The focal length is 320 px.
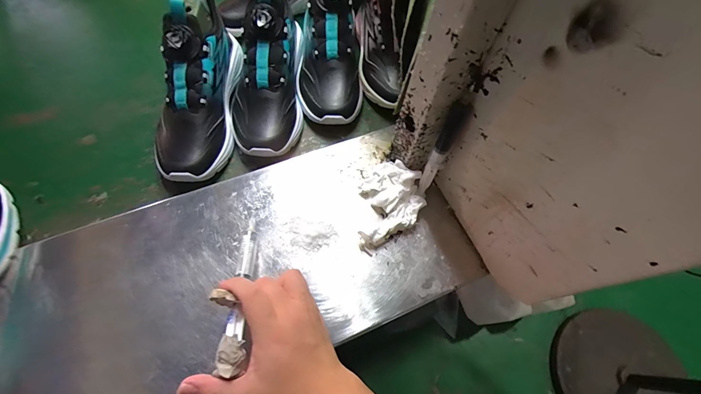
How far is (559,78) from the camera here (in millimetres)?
215

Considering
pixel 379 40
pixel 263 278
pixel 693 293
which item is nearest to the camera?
pixel 263 278

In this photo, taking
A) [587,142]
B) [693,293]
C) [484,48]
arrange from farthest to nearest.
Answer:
1. [693,293]
2. [484,48]
3. [587,142]

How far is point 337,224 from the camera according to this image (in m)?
0.39

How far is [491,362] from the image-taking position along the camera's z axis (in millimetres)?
983

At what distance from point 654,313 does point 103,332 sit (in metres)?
1.74

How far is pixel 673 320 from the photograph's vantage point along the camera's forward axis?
3.997ft

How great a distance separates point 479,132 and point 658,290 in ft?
4.86

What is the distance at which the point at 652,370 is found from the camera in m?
0.91

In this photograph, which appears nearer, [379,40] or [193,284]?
[193,284]

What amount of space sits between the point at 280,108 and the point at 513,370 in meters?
1.02

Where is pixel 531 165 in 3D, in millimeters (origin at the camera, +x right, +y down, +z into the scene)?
(150, -26, 264)

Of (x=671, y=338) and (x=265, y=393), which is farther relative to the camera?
(x=671, y=338)

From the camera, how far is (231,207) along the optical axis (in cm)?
39.8

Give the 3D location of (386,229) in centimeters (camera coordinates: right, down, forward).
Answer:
(4.2, 3.9, 37.8)

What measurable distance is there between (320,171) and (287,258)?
121 mm

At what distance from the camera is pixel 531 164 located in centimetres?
26.3

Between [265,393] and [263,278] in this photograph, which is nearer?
[265,393]

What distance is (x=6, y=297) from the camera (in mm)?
345

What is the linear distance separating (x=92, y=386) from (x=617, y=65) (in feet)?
1.62

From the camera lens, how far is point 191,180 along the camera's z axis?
16.36 inches

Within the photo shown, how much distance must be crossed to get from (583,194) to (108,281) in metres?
0.46

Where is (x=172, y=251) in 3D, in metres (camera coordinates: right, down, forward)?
(-0.205, 0.062, 0.368)
